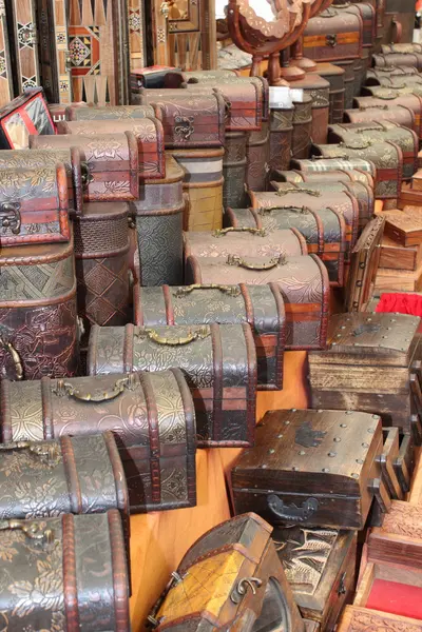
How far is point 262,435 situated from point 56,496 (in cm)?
149

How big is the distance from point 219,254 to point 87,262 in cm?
79

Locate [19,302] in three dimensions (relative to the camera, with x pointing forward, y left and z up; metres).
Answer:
(3.31, 0.67, 0.05)

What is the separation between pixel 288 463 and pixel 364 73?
274 inches

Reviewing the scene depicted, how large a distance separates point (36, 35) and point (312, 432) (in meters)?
2.97

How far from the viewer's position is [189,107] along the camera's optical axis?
4941mm

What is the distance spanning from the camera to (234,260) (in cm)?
418

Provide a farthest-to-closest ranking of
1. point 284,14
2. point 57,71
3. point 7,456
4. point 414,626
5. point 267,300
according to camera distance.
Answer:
1. point 284,14
2. point 57,71
3. point 267,300
4. point 414,626
5. point 7,456

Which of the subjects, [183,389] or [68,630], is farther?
[183,389]

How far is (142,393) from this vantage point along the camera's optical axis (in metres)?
2.98

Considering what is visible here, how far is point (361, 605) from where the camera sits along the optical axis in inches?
137

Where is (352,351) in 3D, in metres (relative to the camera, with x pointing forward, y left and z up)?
(4.40, -0.66, -0.17)

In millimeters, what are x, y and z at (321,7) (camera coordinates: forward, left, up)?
(8242, -966, 2703)

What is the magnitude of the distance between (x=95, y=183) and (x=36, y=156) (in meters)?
0.44

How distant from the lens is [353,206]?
17.0ft

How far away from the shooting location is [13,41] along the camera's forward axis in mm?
5230

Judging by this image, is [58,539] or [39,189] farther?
[39,189]

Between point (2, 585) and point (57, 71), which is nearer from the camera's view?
point (2, 585)

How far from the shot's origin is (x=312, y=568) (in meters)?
3.32

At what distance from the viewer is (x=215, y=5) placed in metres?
8.16

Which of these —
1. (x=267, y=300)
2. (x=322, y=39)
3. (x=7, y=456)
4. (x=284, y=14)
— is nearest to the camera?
(x=7, y=456)

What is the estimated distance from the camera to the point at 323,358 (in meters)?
4.42

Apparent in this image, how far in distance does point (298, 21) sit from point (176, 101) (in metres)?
2.43
